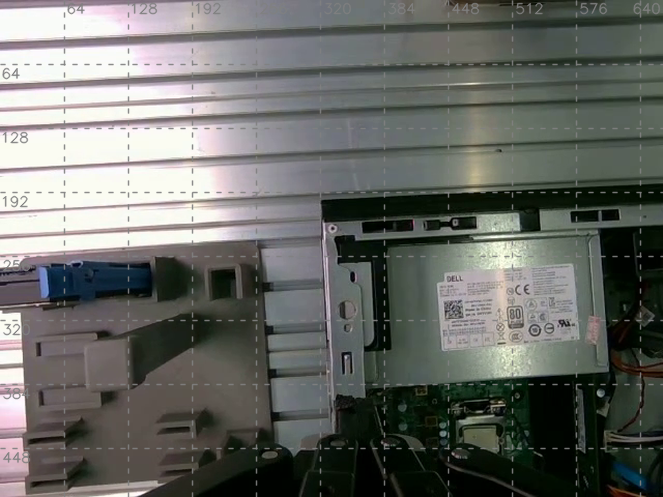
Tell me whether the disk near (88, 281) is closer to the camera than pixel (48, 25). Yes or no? Yes.
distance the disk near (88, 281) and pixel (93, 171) Around 0.178 metres.
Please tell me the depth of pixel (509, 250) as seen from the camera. Around 0.224 metres.
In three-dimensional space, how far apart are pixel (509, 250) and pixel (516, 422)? Around 0.211 metres.
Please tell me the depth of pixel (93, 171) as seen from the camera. Around 0.379 metres.
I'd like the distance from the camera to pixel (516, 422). Around 0.357 metres.
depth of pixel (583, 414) Around 0.337 metres.
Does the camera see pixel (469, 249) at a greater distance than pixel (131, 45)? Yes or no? No.
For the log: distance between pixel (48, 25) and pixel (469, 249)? Around 0.433 metres.
